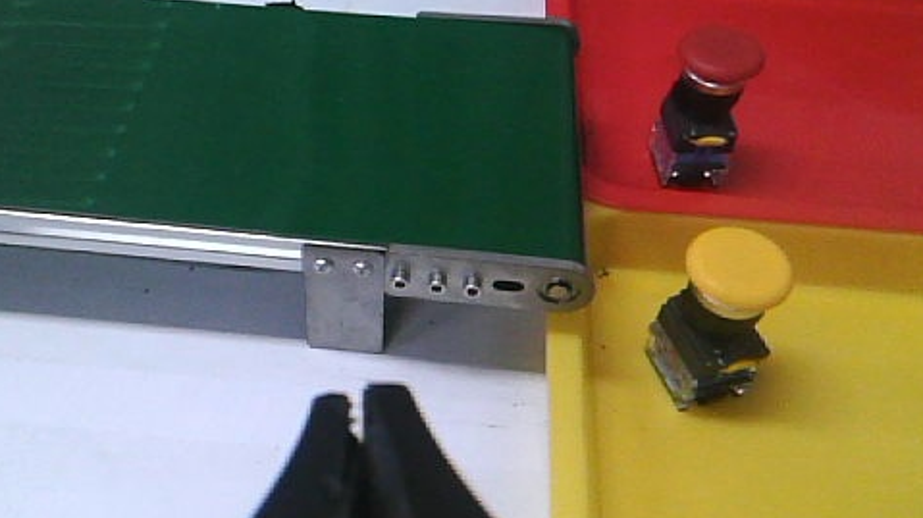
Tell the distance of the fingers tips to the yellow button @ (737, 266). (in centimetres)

27.1 centimetres

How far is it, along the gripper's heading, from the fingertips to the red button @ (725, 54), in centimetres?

33.0 centimetres

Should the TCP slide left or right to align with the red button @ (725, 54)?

Right

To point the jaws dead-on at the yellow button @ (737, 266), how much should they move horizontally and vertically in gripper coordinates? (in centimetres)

Right 13.6 centimetres and down 7.3 centimetres

